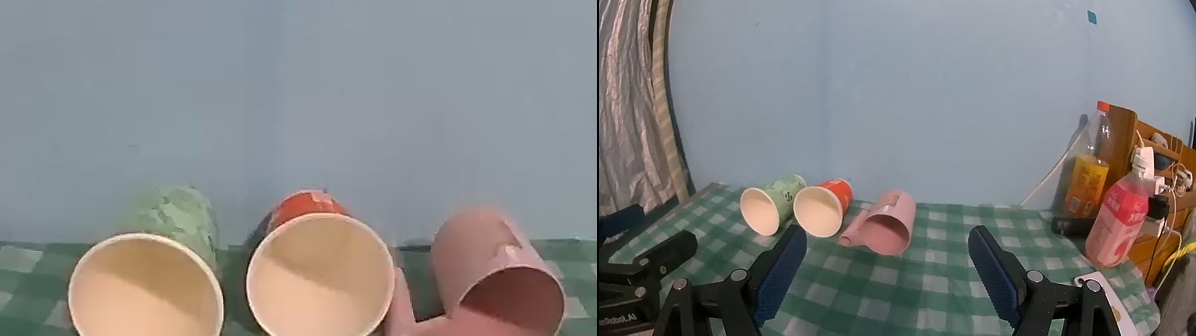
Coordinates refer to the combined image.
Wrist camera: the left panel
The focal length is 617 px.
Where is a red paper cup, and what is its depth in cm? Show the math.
Position in the image: (320, 277)
Endpoints: (257, 245), (386, 310)
Size in pixels = √((386 − 257)² + (310 − 245)²) = 144 px
Physical size ≈ 8.8 cm
Depth = focal length × physical size / size in pixels = 617 × 8.8 / 144 = 37.7 cm
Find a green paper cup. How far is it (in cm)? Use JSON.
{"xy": [150, 292], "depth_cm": 38.4}
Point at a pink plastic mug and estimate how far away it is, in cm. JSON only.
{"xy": [495, 302], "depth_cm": 37.2}
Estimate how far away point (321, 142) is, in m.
0.46
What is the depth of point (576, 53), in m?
0.43
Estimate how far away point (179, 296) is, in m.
0.38
